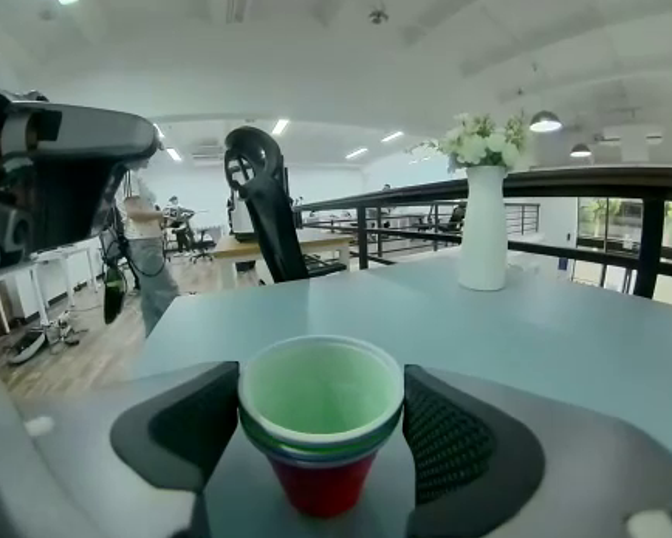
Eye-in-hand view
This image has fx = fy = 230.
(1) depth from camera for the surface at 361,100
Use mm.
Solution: Depth: 2883 mm.
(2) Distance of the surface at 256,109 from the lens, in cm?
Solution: About 239.5 cm.
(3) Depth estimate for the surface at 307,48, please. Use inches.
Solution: Roughly 91.9 in.
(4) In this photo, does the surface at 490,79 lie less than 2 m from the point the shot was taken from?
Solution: Nope
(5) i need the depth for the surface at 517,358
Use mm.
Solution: Roughly 222 mm.
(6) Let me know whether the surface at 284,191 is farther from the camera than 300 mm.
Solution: Yep
